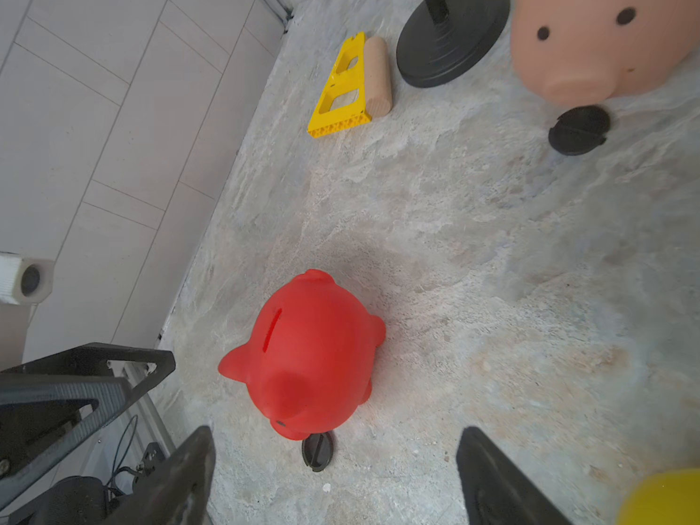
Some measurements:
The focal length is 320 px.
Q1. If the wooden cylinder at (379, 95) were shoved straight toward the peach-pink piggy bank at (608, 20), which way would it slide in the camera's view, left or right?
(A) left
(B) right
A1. (B)

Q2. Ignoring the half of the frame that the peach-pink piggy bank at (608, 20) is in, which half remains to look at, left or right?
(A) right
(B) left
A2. (B)

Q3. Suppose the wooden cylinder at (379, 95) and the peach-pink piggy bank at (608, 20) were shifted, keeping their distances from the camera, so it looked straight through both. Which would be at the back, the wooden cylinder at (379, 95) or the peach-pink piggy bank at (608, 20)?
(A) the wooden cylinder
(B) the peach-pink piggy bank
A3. (A)

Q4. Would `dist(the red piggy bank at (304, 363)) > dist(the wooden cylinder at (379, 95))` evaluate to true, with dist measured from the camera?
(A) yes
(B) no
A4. (B)

